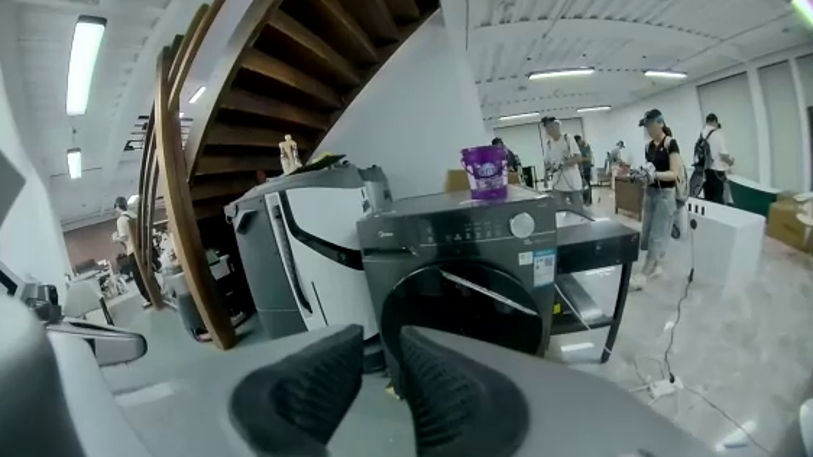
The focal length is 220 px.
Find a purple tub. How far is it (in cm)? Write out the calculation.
Position in the image: (483, 171)
Edges: (466, 172), (507, 172)
Apparent size = 507 - 466 = 41 px
True size: about 14.2 cm
Distance = focal length * true size / apparent size = 220 * 14.2 / 41 = 76.2 cm
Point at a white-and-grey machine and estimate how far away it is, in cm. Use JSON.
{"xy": [290, 248], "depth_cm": 92.4}
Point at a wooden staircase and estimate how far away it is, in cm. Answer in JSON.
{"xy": [216, 139], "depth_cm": 121.4}
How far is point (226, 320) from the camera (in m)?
1.370
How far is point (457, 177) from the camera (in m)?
1.493
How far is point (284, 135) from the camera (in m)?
1.823
